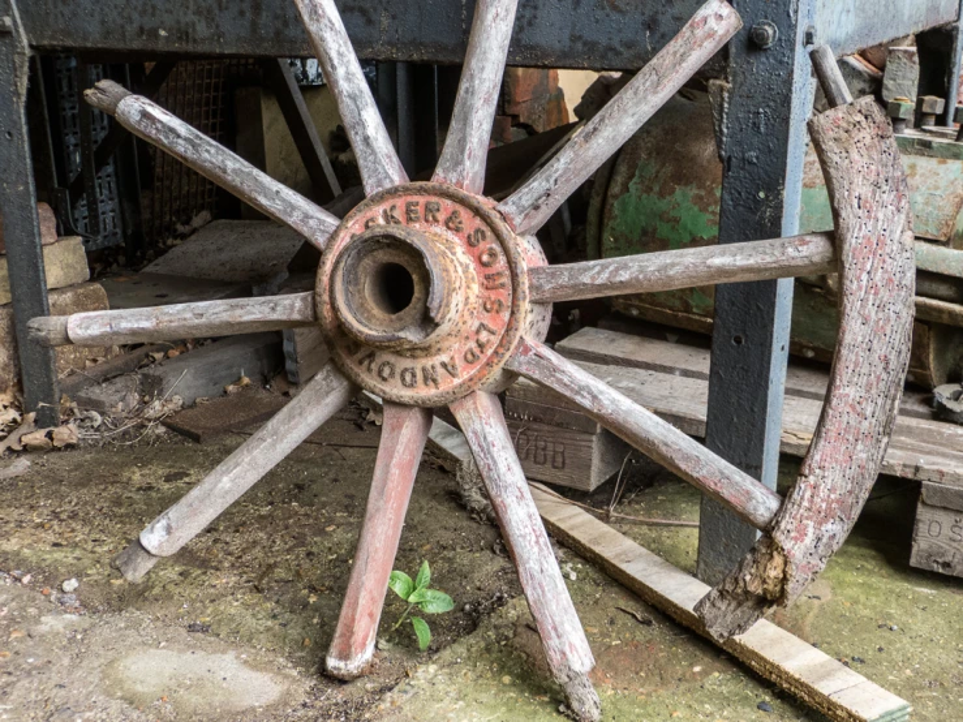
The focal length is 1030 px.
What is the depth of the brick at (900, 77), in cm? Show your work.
Endpoints: (900, 46), (900, 98)
Actual span ~ 18.3 cm
Span in the image = 98 - 46 = 52 px
Distance = focal length * actual span / span in the image = 1030 * 18.3 / 52 = 362.5 cm
